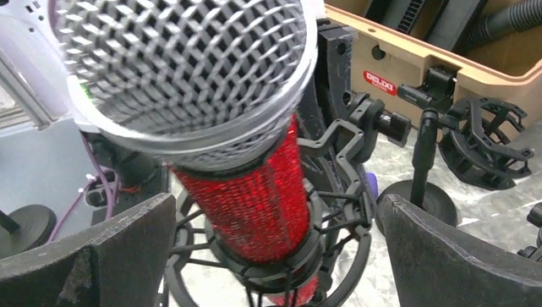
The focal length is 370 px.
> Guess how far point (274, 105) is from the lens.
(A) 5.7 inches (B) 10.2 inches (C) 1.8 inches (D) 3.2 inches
(D)
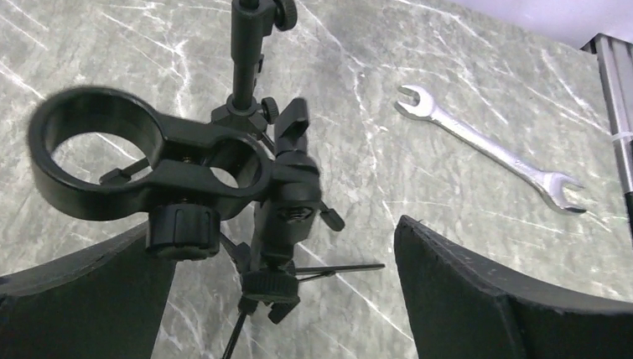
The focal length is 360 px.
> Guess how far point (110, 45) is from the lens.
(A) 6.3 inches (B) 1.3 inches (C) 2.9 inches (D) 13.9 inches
(D)
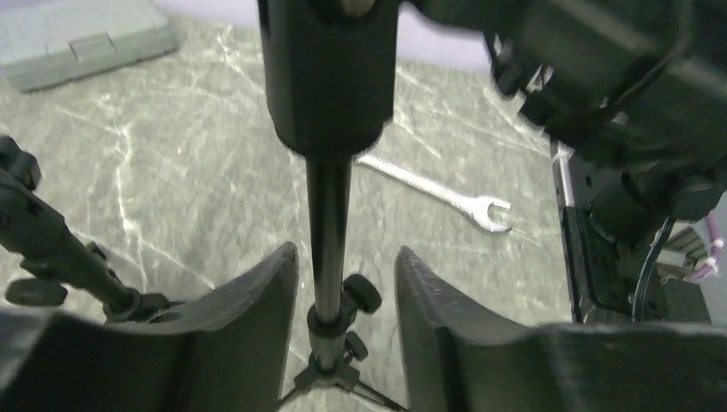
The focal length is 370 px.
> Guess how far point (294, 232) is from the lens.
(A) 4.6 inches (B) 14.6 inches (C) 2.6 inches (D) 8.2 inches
(B)
